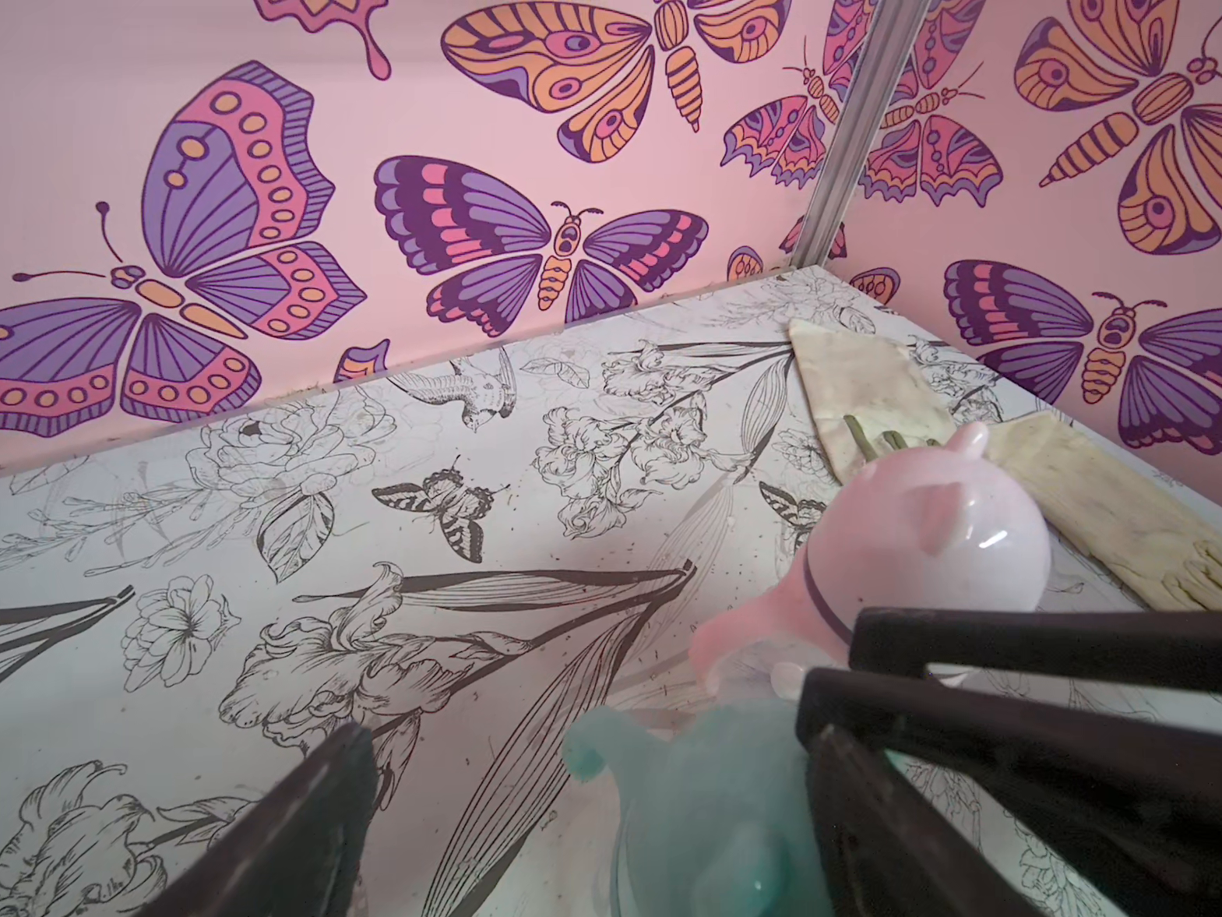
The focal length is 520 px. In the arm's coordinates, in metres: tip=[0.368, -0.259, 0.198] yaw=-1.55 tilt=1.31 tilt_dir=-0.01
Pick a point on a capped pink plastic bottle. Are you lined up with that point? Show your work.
Capped pink plastic bottle: at (925, 534)
Spot straight below the gripper: below the image
Gap right in the image ≈ 0.100 m
Gap up in the image ≈ 0.066 m
Image right, in the arm's axes = (cos(yaw), sin(yaw)) = (cos(-1.55), sin(-1.55)) = (0.021, -1.000)
Image up, in the arm's axes = (-sin(yaw), cos(yaw)) = (1.000, 0.021)
Move = gap right × image right + gap up × image up = 0.100 × (0.021, -1.000) + 0.066 × (1.000, 0.021) = (0.068, -0.099) m
Goal = tip + move = (0.368, -0.259) + (0.068, -0.099) = (0.436, -0.358) m
Length of the move = √(0.068² + (-0.099)²) = 0.120 m
Lined up (within 0.02 m)? 0.120 ≥ 0.02, so no
